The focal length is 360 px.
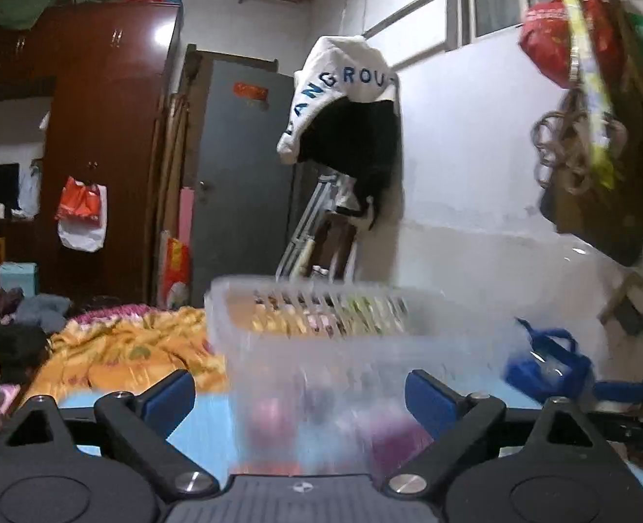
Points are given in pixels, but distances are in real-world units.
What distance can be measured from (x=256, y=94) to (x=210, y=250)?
125.1 cm

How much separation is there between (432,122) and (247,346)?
1285mm

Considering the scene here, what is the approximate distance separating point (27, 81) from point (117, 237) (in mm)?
1397

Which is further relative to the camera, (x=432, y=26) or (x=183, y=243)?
(x=183, y=243)

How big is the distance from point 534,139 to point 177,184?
2.42m

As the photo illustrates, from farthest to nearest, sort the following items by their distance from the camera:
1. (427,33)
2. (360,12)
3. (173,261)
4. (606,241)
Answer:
1. (173,261)
2. (360,12)
3. (427,33)
4. (606,241)

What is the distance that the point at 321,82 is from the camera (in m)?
1.28

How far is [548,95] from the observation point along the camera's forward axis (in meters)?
0.77

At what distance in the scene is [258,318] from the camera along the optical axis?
14.73 inches

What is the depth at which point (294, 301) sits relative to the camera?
1.259ft

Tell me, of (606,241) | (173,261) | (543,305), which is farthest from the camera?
(173,261)

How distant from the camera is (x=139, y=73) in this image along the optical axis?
193.6cm

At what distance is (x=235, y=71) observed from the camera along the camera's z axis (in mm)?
2469

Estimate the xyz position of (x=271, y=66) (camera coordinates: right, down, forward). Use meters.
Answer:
(-0.384, -1.619, 2.683)

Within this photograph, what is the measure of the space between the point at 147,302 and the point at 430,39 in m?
2.31

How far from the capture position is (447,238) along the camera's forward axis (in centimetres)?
116.7

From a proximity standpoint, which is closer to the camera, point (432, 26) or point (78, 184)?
point (432, 26)

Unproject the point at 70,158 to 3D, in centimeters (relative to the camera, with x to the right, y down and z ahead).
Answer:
(-159.4, -70.7, 187.7)

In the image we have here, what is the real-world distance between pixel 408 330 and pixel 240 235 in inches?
94.87

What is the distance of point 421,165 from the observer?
1322 millimetres

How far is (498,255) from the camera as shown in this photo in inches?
37.43

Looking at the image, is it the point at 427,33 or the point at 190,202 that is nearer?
the point at 427,33

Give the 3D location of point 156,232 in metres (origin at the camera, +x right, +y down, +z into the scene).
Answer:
(-1.167, -0.219, 2.404)
